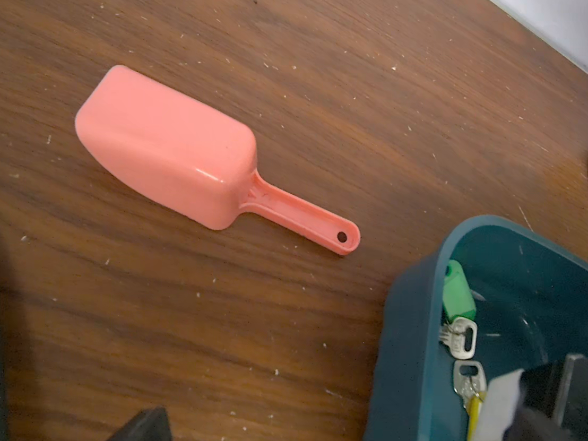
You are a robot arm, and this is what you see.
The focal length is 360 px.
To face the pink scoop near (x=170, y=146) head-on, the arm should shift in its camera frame up.
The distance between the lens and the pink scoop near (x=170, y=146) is 16.4 centimeters.
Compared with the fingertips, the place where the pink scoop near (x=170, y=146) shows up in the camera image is higher.
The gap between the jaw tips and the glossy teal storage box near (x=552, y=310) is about 21.7 centimeters.
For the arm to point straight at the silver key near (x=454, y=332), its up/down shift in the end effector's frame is 8.1 centimeters down.
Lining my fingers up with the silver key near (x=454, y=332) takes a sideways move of 7.9 centimeters to the right.
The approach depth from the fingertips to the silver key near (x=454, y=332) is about 11.2 centimeters.
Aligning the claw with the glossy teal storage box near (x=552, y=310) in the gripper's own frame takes 15.3 centimeters to the right and 8.0 centimeters down.
